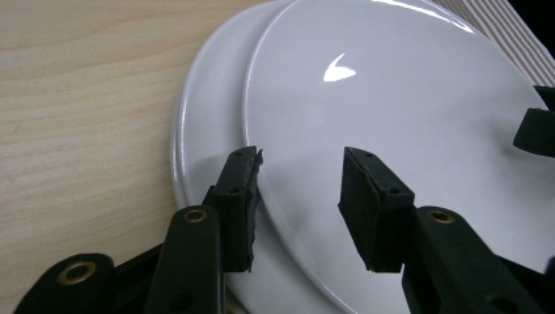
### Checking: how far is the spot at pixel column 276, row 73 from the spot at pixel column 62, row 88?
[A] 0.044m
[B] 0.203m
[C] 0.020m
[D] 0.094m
[D]

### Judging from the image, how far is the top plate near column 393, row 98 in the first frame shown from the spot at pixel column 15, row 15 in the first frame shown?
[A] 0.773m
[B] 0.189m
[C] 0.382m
[B]

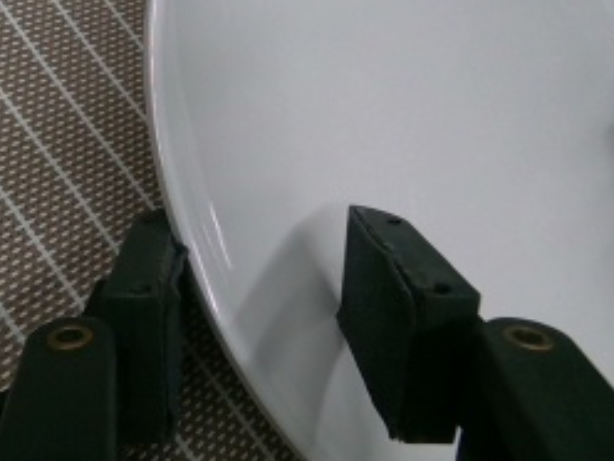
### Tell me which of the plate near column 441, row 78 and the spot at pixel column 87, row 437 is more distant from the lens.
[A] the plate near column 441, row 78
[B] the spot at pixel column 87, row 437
[A]

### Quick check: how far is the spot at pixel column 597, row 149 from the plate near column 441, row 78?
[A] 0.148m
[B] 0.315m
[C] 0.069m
[C]

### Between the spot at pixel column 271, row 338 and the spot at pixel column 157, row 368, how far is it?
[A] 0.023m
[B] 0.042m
[A]

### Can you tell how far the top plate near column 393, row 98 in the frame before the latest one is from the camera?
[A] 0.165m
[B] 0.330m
[A]

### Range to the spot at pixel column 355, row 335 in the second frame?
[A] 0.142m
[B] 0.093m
[B]

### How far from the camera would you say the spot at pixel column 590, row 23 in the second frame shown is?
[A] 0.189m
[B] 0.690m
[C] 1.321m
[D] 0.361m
[A]

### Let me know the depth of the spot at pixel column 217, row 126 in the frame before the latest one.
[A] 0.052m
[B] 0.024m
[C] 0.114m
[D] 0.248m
[C]

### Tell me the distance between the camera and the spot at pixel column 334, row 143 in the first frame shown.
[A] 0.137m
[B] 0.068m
[A]

